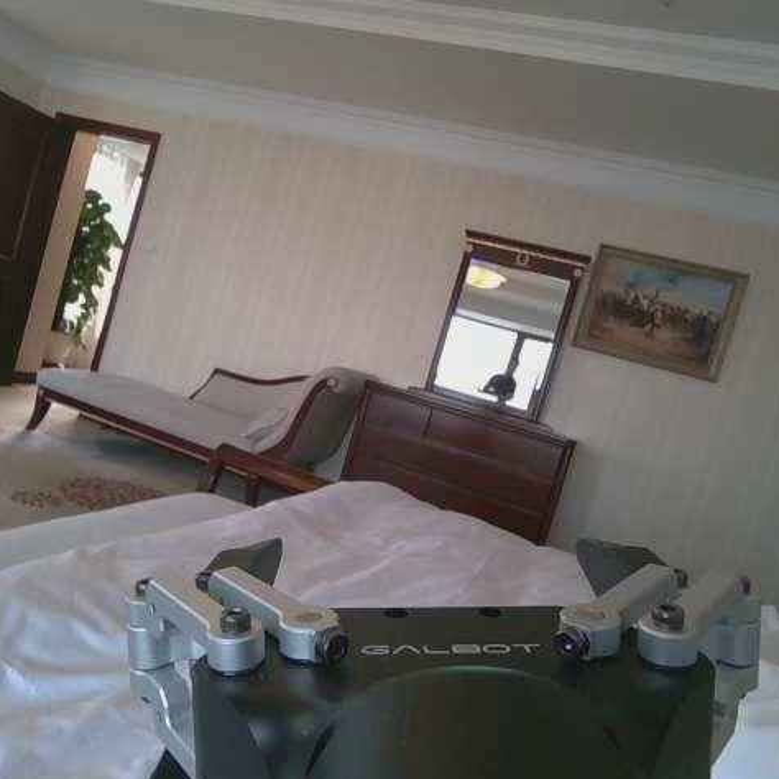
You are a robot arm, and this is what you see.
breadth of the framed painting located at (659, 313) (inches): 31
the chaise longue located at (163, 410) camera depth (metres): 3.66
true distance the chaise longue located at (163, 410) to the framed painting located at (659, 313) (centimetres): 281
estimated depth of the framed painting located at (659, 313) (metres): 3.54
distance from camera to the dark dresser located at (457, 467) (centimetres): 335
